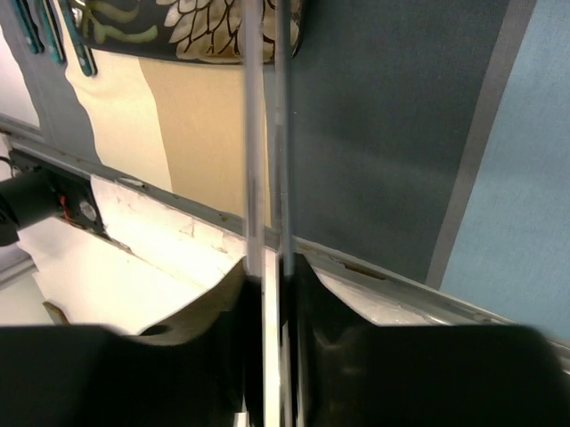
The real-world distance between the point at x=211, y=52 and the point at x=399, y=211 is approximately 13.5 centimeters.
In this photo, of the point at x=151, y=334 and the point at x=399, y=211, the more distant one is the point at x=399, y=211.
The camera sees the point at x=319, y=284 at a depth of 10.8 centimeters.
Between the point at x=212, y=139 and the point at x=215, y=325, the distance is 19.3 centimeters.
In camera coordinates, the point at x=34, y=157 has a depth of 45.0 centimeters.
